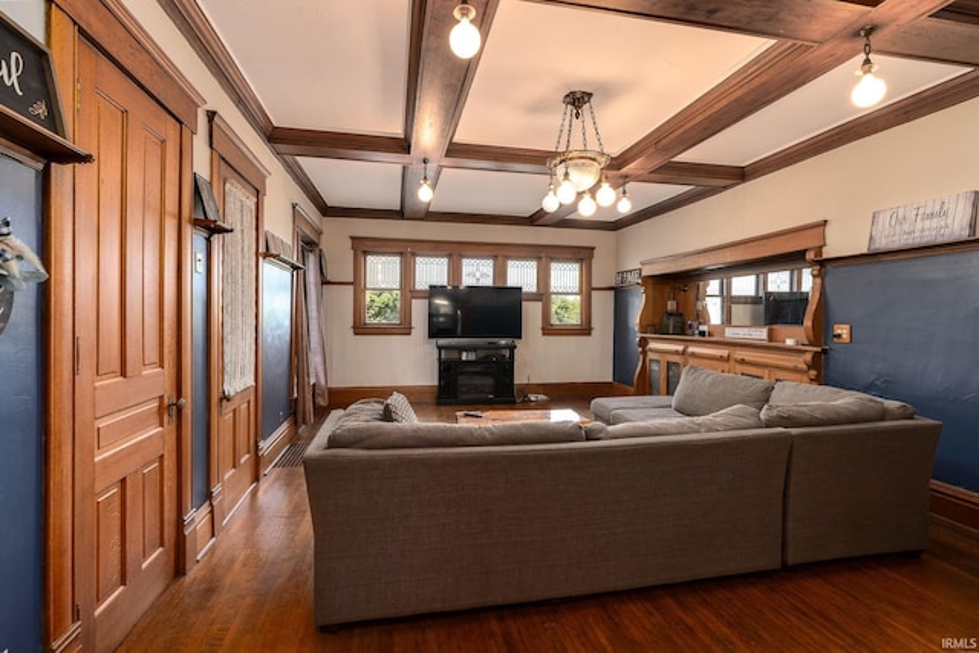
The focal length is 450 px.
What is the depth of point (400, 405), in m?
2.32
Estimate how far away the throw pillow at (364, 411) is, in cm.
224.0
